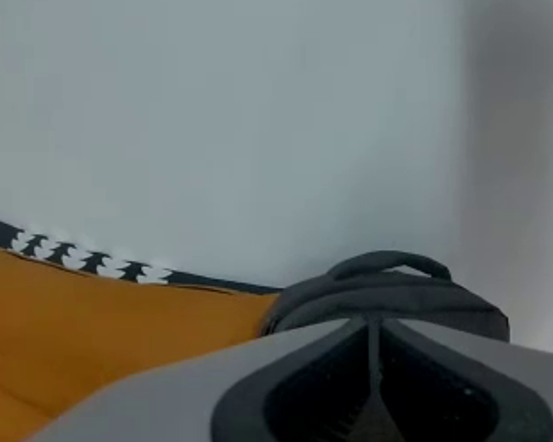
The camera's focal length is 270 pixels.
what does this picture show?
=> a dark grey bag with a top handle sits against a pale wall next to an orange surface, with the gripper in the foreground.
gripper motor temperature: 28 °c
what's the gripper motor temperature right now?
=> 28 °c
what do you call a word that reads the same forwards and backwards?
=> it's called a palindrome.
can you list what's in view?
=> there's a dark backpack, an orange surface with a black and white patterned strip along its edge, a pale wall and part of the gripper.
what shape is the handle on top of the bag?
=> a curved arch
Please report the distance between the lens and the spot at pixel [544, 129].
=> 24.2 centimeters
